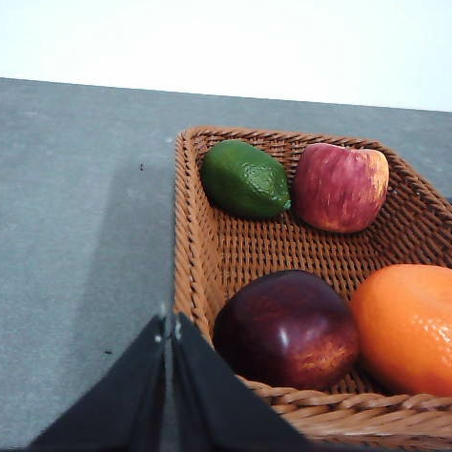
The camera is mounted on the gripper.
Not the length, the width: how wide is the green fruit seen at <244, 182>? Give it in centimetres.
5.7

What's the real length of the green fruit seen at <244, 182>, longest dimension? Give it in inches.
3.2

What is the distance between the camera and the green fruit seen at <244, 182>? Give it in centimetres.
34.7

